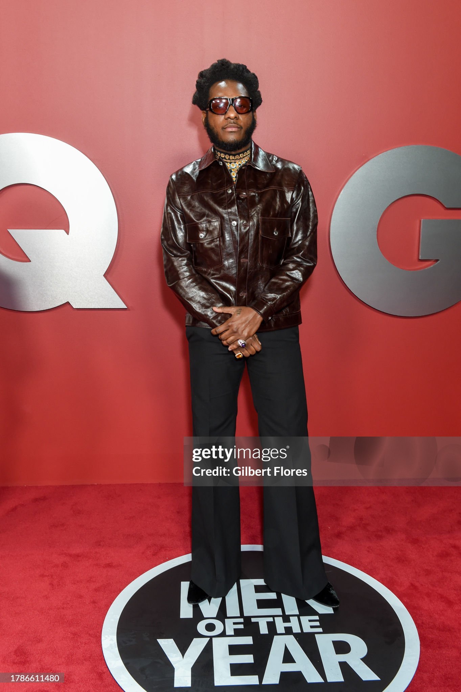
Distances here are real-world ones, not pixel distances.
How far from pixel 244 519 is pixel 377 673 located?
112 cm

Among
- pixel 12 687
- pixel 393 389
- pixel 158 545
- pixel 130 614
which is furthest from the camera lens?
pixel 393 389

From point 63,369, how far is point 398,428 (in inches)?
75.5

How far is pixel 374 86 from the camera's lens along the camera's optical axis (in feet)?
9.42

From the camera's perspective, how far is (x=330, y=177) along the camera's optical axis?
117 inches

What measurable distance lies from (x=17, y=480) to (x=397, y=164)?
2.69 metres

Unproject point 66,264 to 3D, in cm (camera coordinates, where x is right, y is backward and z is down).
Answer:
(-85, -297, -42)

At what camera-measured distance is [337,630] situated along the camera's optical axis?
6.74ft

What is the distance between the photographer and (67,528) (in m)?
2.79

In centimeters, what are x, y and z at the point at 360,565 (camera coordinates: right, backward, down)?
(56, -247, 95)

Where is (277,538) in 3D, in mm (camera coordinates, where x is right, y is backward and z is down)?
(184, -2232, 756)

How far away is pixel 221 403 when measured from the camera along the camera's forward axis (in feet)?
7.22

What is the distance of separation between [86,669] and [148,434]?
1.47 meters

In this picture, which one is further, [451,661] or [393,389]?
[393,389]

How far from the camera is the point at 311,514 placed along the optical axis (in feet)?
7.35

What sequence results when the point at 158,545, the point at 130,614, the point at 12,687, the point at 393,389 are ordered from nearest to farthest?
the point at 12,687, the point at 130,614, the point at 158,545, the point at 393,389

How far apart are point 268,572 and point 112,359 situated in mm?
1438

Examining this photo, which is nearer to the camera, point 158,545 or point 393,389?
point 158,545

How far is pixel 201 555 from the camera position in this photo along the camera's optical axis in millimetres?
2293

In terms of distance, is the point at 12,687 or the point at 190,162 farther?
the point at 190,162

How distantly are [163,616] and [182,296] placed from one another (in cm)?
121

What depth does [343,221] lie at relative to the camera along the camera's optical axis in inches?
117

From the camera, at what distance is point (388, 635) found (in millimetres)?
2029
